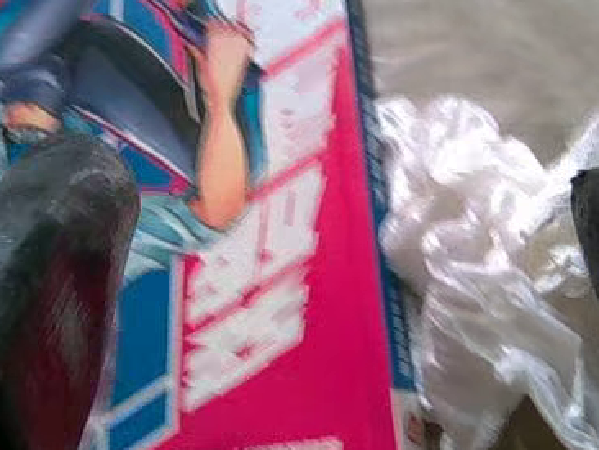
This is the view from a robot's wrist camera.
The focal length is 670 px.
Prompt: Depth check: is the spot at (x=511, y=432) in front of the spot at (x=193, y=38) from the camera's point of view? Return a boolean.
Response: true

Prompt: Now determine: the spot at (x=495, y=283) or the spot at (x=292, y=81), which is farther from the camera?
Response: the spot at (x=292, y=81)

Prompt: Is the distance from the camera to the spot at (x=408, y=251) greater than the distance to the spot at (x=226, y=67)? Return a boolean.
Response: false

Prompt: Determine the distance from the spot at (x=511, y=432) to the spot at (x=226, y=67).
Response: 104 millimeters

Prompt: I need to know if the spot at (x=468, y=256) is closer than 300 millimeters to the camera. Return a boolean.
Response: true

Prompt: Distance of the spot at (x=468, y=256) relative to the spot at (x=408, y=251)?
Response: 13 millimeters

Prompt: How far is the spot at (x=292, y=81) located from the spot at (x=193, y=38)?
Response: 32 millimeters

